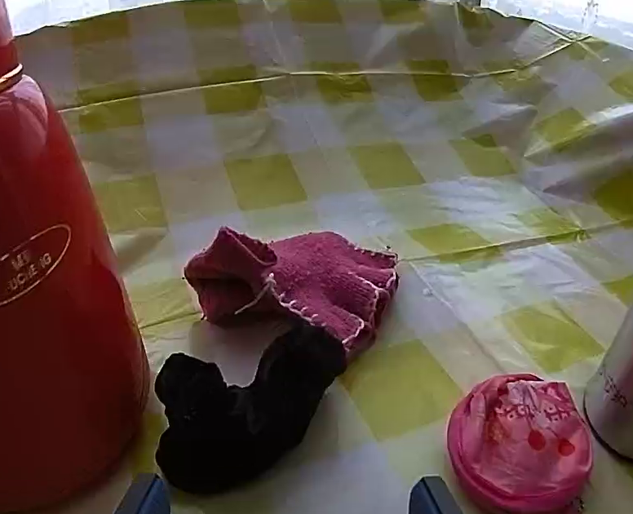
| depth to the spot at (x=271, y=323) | 294 millimeters. |
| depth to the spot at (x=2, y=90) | 143 millimeters. |
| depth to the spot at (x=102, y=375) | 189 millimeters. |
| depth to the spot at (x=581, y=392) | 256 millimeters. |
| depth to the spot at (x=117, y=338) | 201 millimeters. |
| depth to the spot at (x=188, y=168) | 408 millimeters. |
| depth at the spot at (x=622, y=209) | 448 millimeters. |
